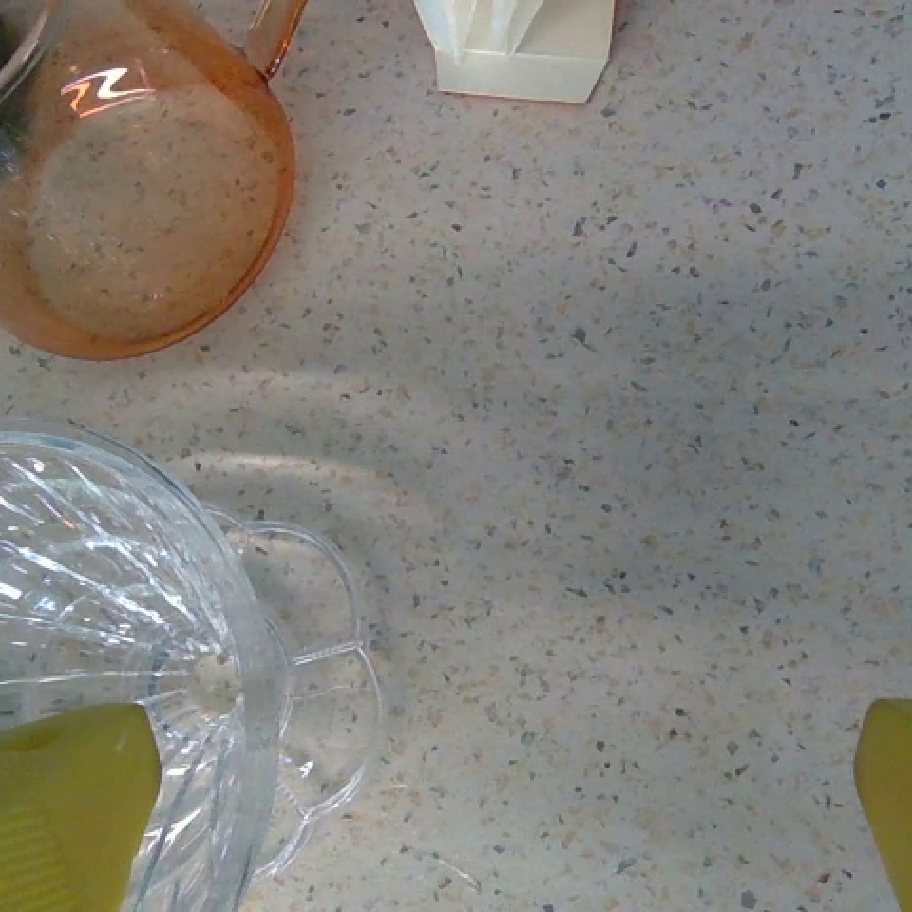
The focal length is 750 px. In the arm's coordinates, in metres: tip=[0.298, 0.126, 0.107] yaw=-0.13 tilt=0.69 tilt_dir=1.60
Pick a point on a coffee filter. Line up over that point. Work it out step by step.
Coffee filter: pixel (519, 42)
Going straight down, the gripper lands at: (554, 684)
Offset right in the picture ≈ -0.003 m
Offset up in the picture ≈ 0.170 m
Picture right, in the arm's axes = (cos(yaw), sin(yaw)) = (cos(-0.13), sin(-0.13)) = (0.992, -0.130)
Picture up, in the arm's axes = (-sin(yaw), cos(yaw)) = (0.130, 0.992)
Move = offset right * picture right + offset up * picture up = -0.003 * (0.992, -0.130) + 0.170 * (0.130, 0.992) = (0.019, 0.169) m
Target = tip + move = (0.298, 0.126) + (0.019, 0.169) = (0.317, 0.295) m
Distance to move = sqrt(0.019^2 + 0.169^2) = 0.170 m
Lined up before moving (within 0.02 m)? 0.170 >= 0.02, so no
